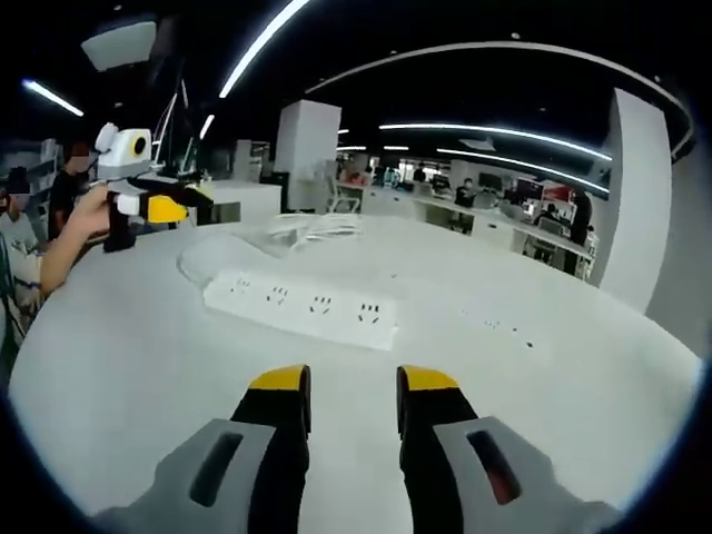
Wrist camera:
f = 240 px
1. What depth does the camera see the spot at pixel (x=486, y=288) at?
35.7 centimetres
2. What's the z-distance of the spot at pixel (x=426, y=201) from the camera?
237.6 centimetres
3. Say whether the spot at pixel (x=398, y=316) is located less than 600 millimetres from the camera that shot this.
yes
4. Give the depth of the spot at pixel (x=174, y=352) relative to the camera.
15.2 centimetres
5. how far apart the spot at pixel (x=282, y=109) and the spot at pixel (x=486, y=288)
522.1 centimetres
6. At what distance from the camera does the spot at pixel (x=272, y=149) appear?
437.2 centimetres
